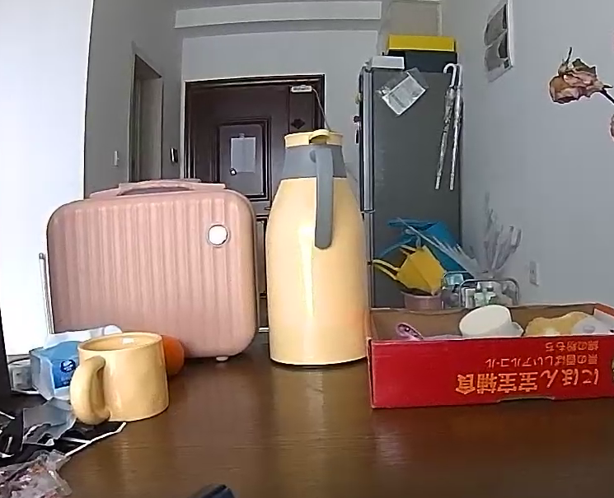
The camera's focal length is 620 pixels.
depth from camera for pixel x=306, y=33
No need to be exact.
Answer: Approximately 5.0 meters.
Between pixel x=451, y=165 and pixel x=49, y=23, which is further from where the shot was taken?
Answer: Pixel x=451, y=165.
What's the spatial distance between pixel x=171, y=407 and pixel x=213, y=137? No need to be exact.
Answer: Approximately 4.6 meters.
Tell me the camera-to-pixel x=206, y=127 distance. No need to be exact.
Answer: Approximately 5.1 meters.
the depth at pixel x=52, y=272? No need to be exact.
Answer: Approximately 0.8 meters.
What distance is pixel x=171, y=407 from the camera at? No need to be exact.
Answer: Approximately 0.6 meters.
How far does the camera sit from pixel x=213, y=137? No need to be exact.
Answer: Approximately 5.1 meters.
